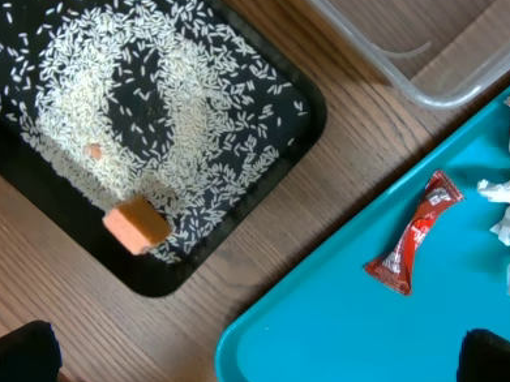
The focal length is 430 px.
the small red packet at pixel (390, 270) observed depth ... 29 centimetres
the orange cube at pixel (135, 222) sideways correction ... 8 centimetres left
the small red packet at pixel (390, 270) sideways correction ... 9 centimetres right
the orange cube at pixel (135, 222) distance along gripper axis ... 18 centimetres
